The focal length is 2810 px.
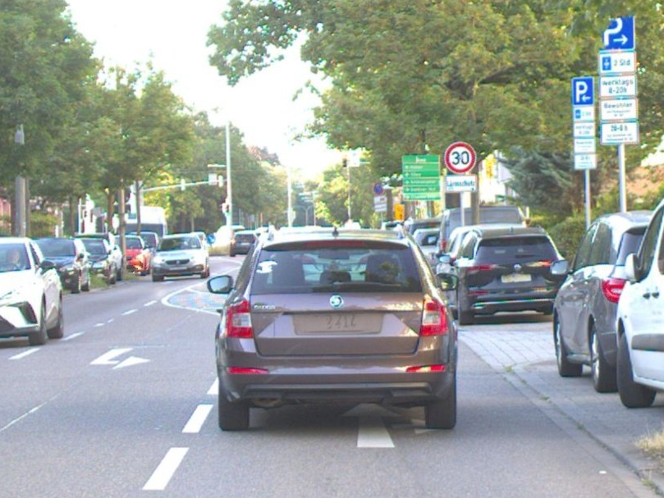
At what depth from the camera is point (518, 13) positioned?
53.8 m

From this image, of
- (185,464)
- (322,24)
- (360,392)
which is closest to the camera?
(185,464)

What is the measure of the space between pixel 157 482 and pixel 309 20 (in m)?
46.3

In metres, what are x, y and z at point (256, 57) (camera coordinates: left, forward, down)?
(1.70, 63.45, -4.31)

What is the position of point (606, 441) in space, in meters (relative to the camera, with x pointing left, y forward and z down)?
(-1.88, 19.25, 1.31)

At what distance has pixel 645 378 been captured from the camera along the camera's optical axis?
21.9m

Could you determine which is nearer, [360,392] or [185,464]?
[185,464]

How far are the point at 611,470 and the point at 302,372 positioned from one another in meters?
2.70

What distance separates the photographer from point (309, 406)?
19.4 meters

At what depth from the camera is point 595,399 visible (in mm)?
23672

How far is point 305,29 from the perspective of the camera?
204 feet

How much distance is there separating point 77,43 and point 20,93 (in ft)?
5.57

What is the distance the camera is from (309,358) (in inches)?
753

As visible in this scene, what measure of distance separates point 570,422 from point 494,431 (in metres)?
0.96

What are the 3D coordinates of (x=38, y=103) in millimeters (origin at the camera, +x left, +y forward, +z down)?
(6298, 60449, -3105)

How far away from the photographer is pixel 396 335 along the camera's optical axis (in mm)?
19163

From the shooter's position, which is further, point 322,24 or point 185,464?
point 322,24

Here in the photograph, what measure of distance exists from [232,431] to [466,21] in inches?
1289

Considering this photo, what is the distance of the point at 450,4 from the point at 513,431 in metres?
33.2

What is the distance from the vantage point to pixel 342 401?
19129 millimetres

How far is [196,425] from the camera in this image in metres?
21.0

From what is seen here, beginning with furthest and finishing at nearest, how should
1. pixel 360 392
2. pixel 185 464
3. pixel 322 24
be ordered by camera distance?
pixel 322 24, pixel 360 392, pixel 185 464

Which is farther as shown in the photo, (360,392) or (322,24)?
(322,24)
